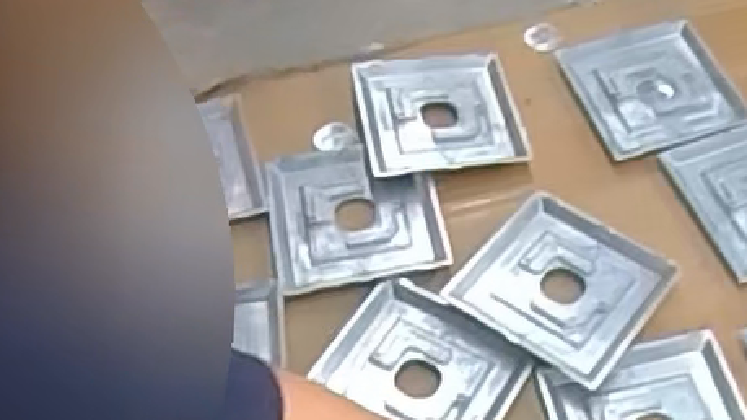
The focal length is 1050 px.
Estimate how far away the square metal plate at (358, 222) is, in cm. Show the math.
Edges: (269, 230), (439, 200)
Actual span ≈ 9.6 cm
Span in pixels = √((439 - 269)² + (230 - 200)²) = 173 px
Distance = focal length × actual span / span in pixels = 1050 × 9.6 / 173 = 58.3 cm
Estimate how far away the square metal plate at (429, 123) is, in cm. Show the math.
Edges: (356, 115), (519, 116)
Actual span ≈ 9.7 cm
Span in pixels = √((519 - 356)² + (116 - 115)²) = 163 px
Distance = focal length × actual span / span in pixels = 1050 × 9.7 / 163 = 62.5 cm
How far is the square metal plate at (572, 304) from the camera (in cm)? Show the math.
Edges: (489, 237), (639, 335)
Actual span ≈ 9.2 cm
Span in pixels = √((639 - 489)² + (335 - 237)²) = 179 px
Distance = focal length × actual span / span in pixels = 1050 × 9.2 / 179 = 54.0 cm
